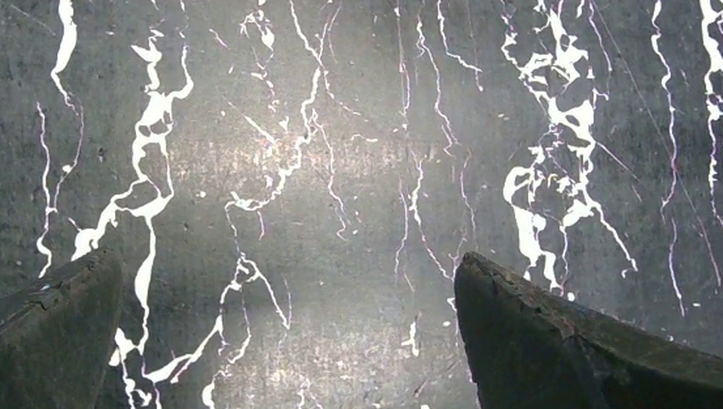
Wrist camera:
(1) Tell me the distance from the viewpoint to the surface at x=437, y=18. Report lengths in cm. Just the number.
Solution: 29.8
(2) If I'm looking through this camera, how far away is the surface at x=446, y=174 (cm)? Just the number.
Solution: 29.5
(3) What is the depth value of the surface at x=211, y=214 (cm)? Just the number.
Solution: 25.8
